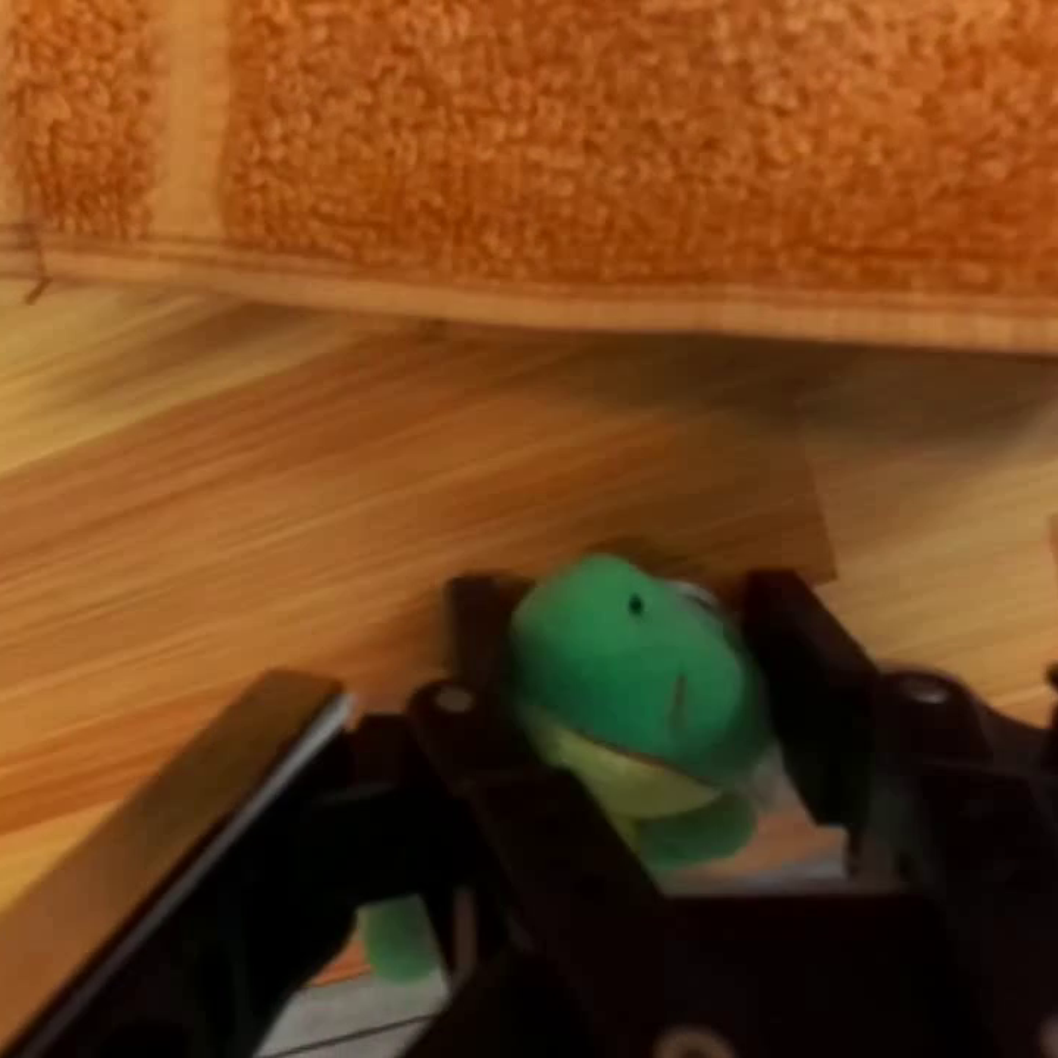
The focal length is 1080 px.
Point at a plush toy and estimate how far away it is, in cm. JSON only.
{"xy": [638, 692], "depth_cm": 13.9}
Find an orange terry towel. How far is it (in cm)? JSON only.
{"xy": [1036, 178], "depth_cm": 11.6}
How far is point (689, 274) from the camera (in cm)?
12.0
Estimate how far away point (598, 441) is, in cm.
16.2
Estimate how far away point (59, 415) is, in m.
0.164
